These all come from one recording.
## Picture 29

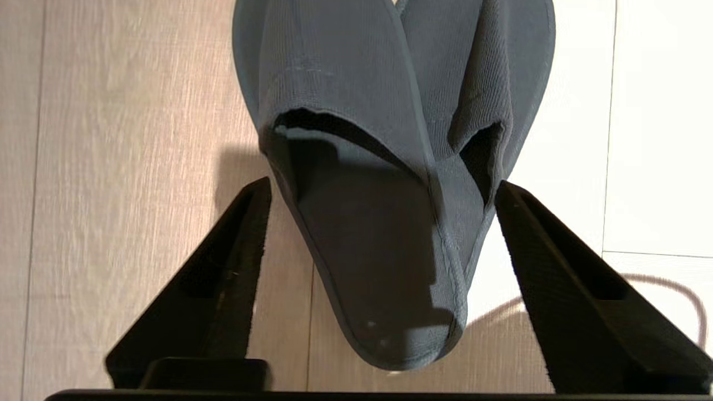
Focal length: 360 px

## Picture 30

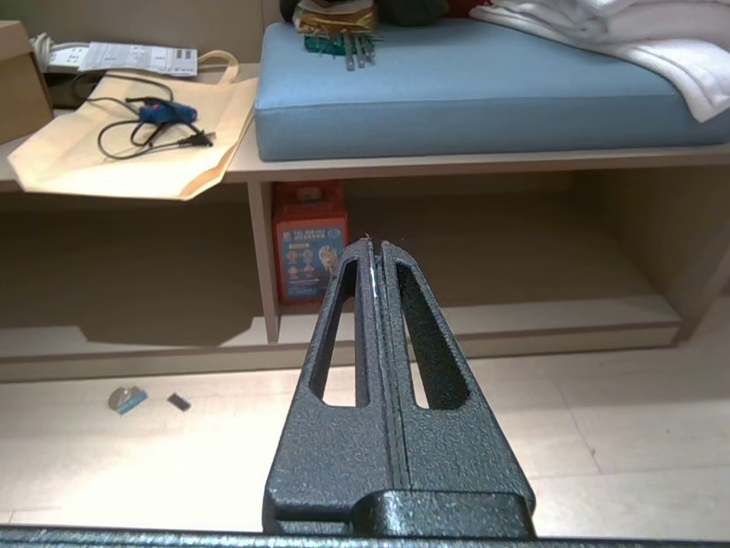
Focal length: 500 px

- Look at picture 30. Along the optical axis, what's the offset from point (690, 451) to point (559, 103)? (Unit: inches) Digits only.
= -5.6
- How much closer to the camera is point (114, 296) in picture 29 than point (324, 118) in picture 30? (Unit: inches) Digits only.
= 16.8
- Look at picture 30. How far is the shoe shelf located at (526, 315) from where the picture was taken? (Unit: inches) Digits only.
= 38.0
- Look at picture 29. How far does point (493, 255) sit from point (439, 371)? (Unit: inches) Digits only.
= 3.3
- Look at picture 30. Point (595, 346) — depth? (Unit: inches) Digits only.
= 38.7
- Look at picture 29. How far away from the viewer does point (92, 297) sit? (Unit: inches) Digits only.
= 8.8
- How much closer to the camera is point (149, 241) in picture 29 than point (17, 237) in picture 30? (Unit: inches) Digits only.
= 33.2
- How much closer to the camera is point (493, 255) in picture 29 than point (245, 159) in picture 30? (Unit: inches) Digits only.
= 17.5
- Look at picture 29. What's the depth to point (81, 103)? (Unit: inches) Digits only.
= 8.6
